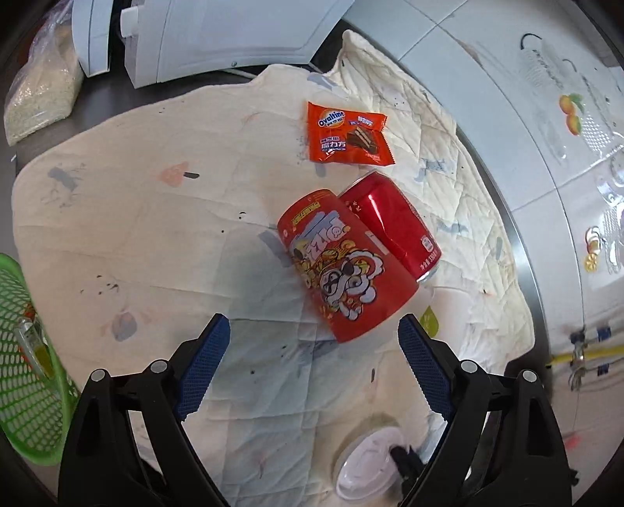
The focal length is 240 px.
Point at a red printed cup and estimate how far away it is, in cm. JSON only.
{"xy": [343, 265], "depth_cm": 15.5}
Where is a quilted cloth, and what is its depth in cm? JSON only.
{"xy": [137, 234], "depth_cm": 14.4}
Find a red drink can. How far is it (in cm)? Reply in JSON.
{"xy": [394, 224], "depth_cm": 20.5}
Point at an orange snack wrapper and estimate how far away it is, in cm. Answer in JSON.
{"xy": [347, 135], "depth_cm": 25.3}
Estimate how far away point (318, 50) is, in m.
0.310
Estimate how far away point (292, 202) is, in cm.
22.5
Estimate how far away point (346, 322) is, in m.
0.153
